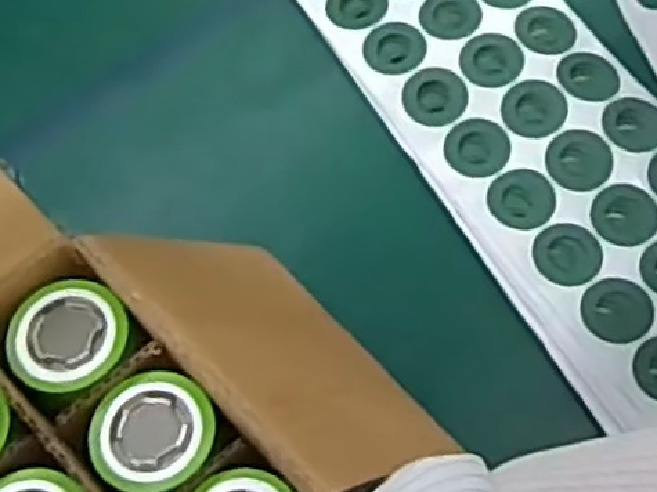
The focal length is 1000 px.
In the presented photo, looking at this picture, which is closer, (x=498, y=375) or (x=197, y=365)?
(x=197, y=365)

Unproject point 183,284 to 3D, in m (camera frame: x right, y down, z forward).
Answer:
(-0.042, 0.011, 0.301)

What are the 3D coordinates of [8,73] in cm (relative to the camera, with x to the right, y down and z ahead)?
(-15.9, -8.6, 52.2)

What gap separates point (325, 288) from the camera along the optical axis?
47.2cm

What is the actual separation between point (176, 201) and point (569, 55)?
20.6 centimetres

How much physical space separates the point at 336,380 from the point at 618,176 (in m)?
0.207

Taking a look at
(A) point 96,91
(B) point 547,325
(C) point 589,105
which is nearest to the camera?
(B) point 547,325

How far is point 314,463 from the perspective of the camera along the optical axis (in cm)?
26.3

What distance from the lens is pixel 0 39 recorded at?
0.530 meters

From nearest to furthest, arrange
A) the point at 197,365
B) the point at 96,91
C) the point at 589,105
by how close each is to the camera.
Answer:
the point at 197,365 → the point at 589,105 → the point at 96,91

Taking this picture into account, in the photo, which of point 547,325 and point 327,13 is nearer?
point 547,325

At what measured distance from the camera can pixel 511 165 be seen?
462 millimetres

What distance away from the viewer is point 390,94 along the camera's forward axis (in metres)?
0.489

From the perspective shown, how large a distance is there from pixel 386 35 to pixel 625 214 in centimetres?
15.0

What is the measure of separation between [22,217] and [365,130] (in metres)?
0.219

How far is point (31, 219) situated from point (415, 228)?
206 mm

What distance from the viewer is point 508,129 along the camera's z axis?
1.536 feet

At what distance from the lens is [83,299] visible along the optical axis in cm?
29.1

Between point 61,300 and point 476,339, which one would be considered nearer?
point 61,300

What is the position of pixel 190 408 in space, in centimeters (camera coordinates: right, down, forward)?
(-3.6, 4.3, 27.4)

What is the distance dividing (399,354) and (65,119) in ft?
0.674

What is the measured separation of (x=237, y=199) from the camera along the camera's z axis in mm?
497

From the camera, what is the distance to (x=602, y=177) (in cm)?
45.6
